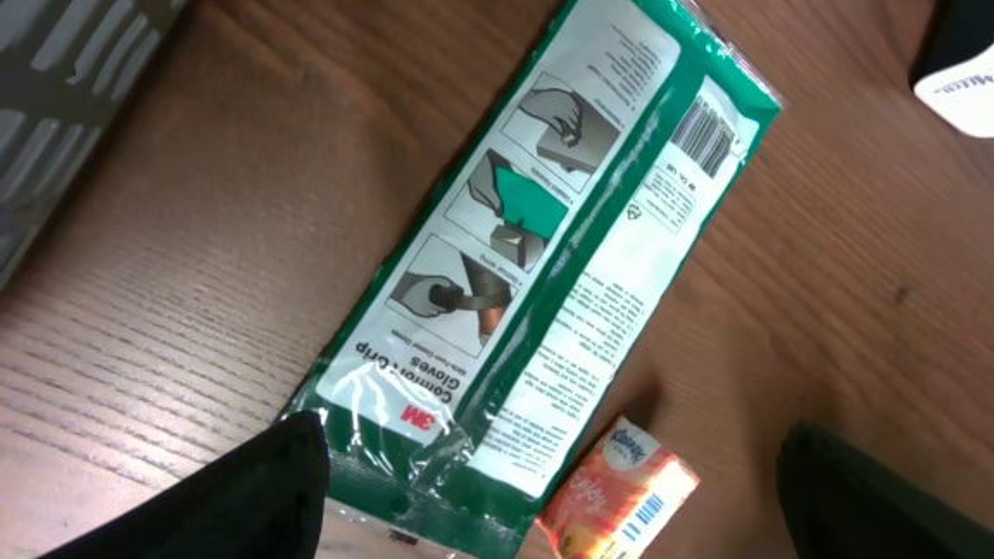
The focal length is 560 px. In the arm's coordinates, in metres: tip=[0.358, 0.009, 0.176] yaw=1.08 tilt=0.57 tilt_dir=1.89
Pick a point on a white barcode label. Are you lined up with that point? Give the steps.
White barcode label: at (703, 137)
Where the gripper would land: (400, 303)
Offset right in the image ≈ 0.160 m
Offset up in the image ≈ 0.084 m
Image right, in the arm's axes = (cos(yaw), sin(yaw)) = (cos(1.08), sin(1.08)) = (0.471, 0.882)
Image up, in the arm's axes = (-sin(yaw), cos(yaw)) = (-0.882, 0.471)
Move = offset right × image right + offset up × image up = 0.160 × (0.471, 0.882) + 0.084 × (-0.882, 0.471) = (0.001, 0.181) m
Goal = tip + move = (0.358, 0.009) + (0.001, 0.181) = (0.359, 0.190) m
Distance to move = √(0.001² + 0.181²) = 0.181 m
Lined up (within 0.02 m)? 0.181 ≥ 0.02, so no
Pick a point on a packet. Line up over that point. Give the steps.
Packet: at (458, 380)
Where the gripper would land: (400, 303)
Offset right in the image ≈ 0.027 m
Offset up in the image ≈ -0.039 m
Image right, in the arm's axes = (cos(yaw), sin(yaw)) = (cos(1.08), sin(1.08)) = (0.471, 0.882)
Image up, in the arm's axes = (-sin(yaw), cos(yaw)) = (-0.882, 0.471)
Move = offset right × image right + offset up × image up = 0.027 × (0.471, 0.882) + (-0.039) × (-0.882, 0.471) = (0.047, 0.005) m
Goal = tip + move = (0.358, 0.009) + (0.047, 0.005) = (0.405, 0.014) m
Distance to move = √(0.047² + 0.005²) = 0.047 m
Lined up already (within 0.02 m)? 0.047 ≥ 0.02, so no
